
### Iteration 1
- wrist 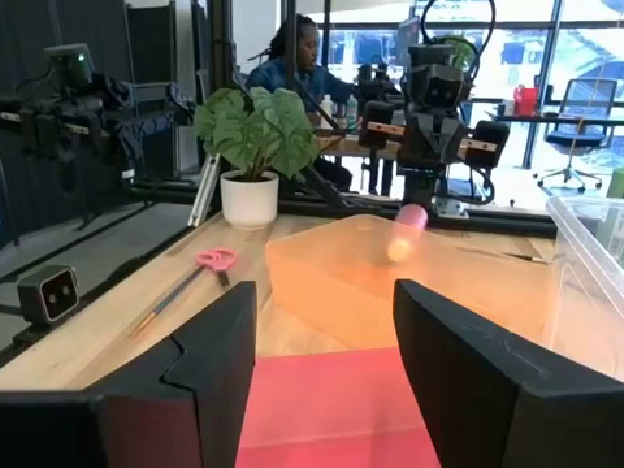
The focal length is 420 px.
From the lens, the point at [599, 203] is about 37.3 centimeters away.
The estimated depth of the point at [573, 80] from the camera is 418.4 centimeters.
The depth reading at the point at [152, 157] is 87.4 centimeters.

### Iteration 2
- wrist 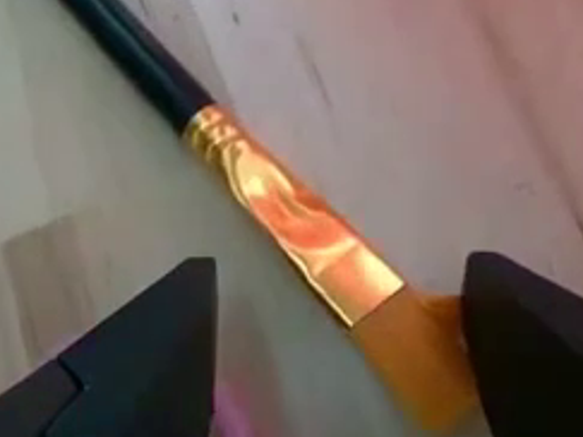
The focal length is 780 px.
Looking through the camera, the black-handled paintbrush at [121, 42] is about 12.5 centimeters away.
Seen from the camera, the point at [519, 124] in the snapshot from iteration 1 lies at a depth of 438.7 centimeters.

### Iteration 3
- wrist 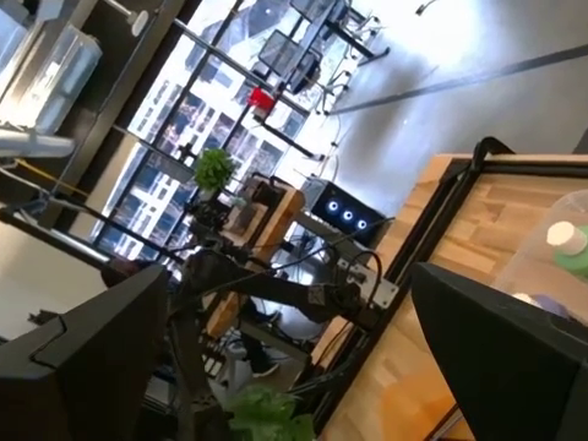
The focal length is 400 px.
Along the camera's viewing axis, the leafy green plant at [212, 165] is 184.9 centimeters out.
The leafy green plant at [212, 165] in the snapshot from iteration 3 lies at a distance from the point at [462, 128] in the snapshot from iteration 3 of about 161.7 centimeters.
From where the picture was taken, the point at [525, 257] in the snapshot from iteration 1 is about 63.6 centimeters away.
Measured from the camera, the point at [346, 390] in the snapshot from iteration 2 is 10.8 centimeters away.
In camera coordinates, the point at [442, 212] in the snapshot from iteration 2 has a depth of 11.2 centimeters.
